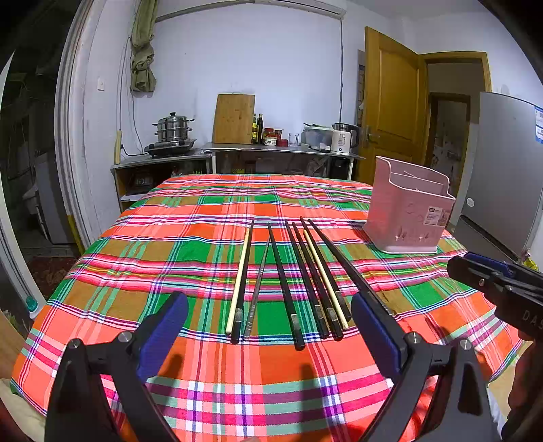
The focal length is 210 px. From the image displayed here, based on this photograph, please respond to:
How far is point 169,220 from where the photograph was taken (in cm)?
34.8

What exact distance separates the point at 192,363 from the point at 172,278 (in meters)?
0.11

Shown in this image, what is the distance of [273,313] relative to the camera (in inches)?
7.70

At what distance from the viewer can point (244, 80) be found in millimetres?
1369

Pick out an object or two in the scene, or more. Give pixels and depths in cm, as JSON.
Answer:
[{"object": "plaid tablecloth", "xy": [170, 245], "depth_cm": 28.2}, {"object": "round silver screw", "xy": [124, 337], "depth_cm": 6.2}]

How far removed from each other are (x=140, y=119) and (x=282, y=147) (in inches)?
48.69

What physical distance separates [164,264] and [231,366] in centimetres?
16.4

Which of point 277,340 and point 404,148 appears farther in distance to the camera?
point 404,148

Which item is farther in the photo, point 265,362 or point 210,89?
point 210,89

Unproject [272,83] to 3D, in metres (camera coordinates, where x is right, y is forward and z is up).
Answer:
(0.034, 1.412, 1.251)

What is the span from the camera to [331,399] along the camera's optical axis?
0.373 feet

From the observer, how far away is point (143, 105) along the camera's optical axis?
127.8cm

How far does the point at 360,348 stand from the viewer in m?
0.15

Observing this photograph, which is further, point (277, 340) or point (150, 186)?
point (150, 186)

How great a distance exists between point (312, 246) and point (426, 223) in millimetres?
199

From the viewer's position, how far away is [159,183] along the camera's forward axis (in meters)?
1.34

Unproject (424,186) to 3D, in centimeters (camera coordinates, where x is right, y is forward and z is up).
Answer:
(27.3, 28.3, 8.2)

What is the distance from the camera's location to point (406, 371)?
0.05m
